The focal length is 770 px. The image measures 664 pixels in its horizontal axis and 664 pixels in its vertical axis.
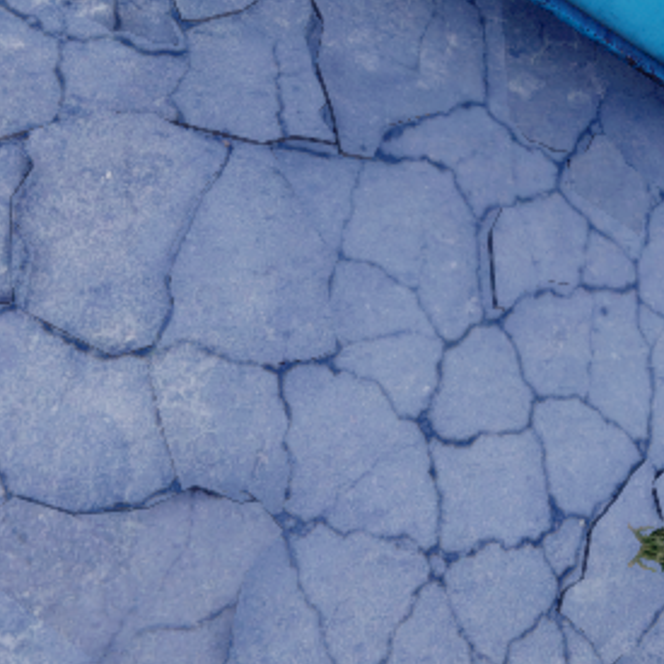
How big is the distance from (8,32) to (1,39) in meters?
0.05

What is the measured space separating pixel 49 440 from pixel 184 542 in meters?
0.69

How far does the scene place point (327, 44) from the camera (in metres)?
4.12

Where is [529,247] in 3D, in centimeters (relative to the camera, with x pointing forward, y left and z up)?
(420, -112, 48)

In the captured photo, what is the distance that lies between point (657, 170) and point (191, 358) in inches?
121

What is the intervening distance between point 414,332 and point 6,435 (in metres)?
1.81

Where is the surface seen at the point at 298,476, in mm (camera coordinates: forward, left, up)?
(3711, 118, -618)

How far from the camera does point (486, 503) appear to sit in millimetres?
3897

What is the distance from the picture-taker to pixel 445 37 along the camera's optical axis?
14.5 ft

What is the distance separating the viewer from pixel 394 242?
4.06 metres

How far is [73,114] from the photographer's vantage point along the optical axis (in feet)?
12.4

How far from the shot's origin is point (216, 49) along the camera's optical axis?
3988 millimetres

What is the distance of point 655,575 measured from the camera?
4.03 metres

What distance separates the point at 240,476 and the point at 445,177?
6.13 ft

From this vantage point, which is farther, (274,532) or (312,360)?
(312,360)

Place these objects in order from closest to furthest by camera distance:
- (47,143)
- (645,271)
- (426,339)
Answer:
1. (47,143)
2. (426,339)
3. (645,271)

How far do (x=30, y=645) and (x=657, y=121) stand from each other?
14.1 feet

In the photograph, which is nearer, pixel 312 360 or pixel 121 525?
pixel 121 525

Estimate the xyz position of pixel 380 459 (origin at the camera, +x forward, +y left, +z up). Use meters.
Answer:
(3.81, -0.26, -0.58)

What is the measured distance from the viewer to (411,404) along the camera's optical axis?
3.90 metres

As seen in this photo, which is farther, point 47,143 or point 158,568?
point 47,143

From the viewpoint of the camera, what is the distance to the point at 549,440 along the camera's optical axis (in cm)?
404

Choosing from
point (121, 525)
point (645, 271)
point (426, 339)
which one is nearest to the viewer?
point (121, 525)
